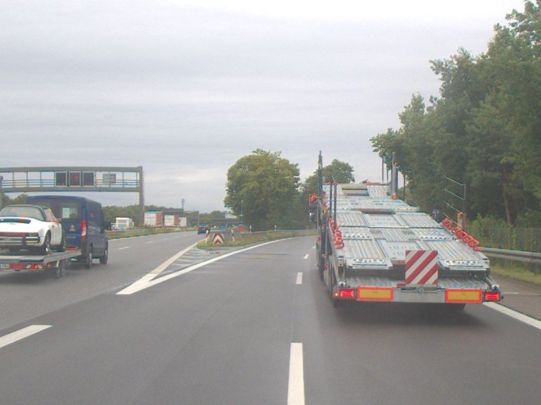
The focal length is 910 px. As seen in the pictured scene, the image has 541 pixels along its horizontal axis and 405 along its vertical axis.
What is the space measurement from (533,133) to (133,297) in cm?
2317

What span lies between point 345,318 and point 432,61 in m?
45.9

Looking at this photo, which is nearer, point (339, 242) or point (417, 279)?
point (417, 279)

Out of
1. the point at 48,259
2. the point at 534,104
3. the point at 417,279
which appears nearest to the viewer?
the point at 417,279

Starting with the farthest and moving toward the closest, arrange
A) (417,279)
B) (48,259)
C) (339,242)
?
(48,259) → (339,242) → (417,279)

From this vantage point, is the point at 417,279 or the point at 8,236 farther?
the point at 8,236

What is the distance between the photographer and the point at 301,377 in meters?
9.35

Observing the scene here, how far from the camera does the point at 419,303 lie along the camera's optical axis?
44.1ft

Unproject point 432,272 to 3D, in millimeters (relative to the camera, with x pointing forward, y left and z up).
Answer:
(13212, -2368, -983)

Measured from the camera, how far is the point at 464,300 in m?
13.4

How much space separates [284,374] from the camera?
954 centimetres

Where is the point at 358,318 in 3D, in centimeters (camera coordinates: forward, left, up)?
(1358, -131, -166)

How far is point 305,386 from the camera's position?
872cm

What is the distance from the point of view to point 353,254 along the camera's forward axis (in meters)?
13.5

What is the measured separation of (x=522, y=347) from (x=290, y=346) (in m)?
3.08

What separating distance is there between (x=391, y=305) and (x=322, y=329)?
107 centimetres

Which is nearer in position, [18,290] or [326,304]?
[326,304]

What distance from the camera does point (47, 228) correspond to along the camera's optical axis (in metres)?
23.7

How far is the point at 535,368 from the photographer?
10.1m

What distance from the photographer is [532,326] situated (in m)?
14.5

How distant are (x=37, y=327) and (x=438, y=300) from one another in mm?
5933

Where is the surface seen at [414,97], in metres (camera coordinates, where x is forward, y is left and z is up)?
(78.14, -12.38, 8.59)

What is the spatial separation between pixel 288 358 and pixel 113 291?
35.5 feet
